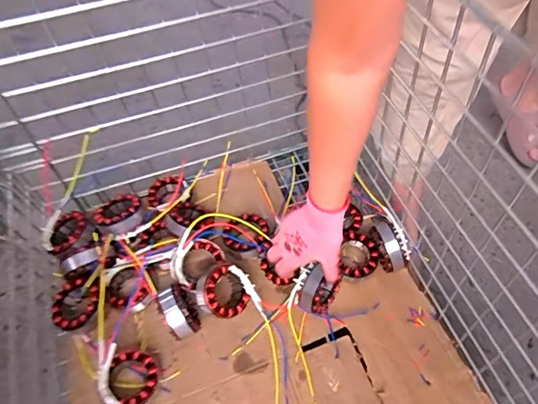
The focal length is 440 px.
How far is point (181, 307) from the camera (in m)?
0.685
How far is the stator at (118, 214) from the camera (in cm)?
78.3
